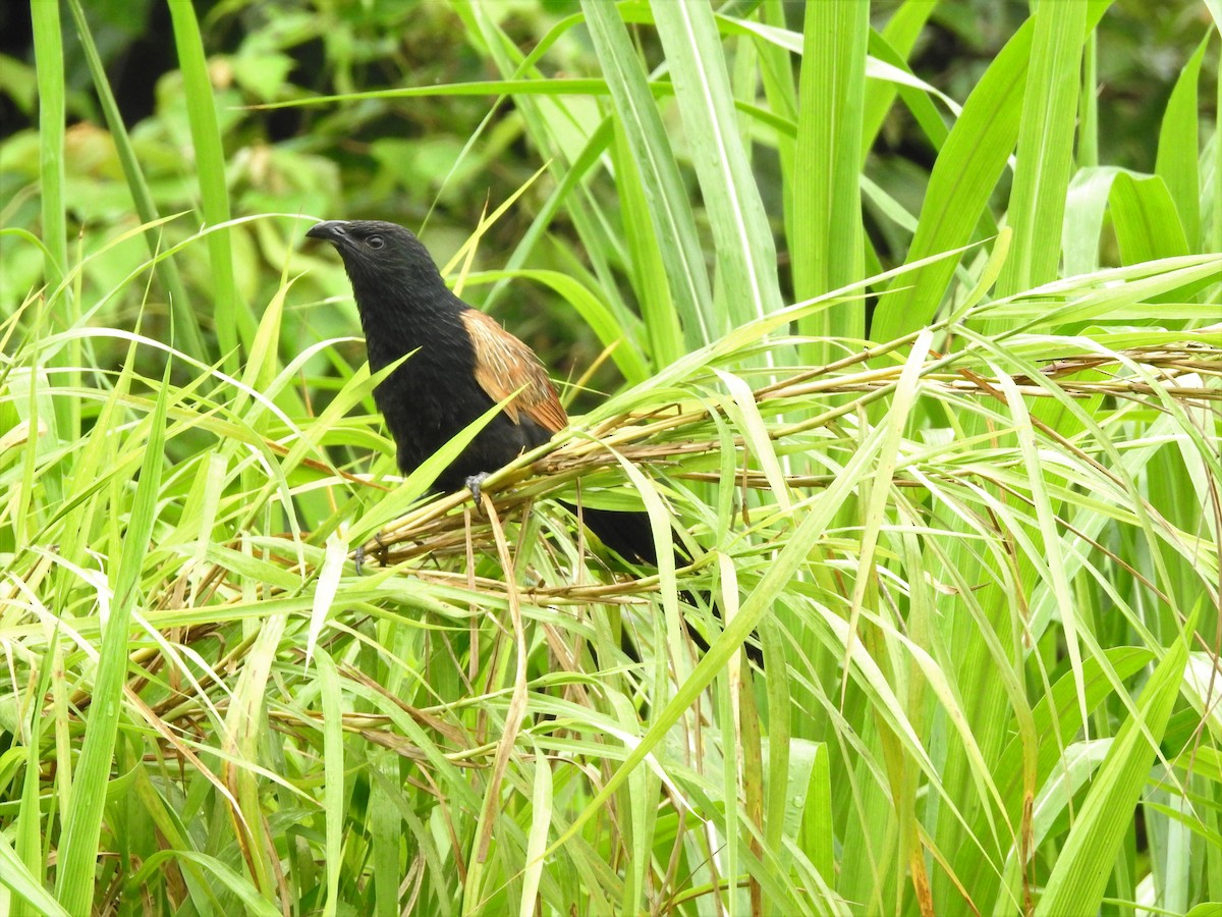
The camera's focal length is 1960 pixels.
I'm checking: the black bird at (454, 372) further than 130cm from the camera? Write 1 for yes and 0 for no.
0
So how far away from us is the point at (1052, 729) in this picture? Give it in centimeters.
78.2cm
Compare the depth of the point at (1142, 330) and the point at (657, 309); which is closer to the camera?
the point at (1142, 330)
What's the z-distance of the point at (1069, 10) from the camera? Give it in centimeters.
80.5cm
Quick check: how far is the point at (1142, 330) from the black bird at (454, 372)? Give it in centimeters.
40.4cm
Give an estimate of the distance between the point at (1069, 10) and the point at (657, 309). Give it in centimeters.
26.7cm
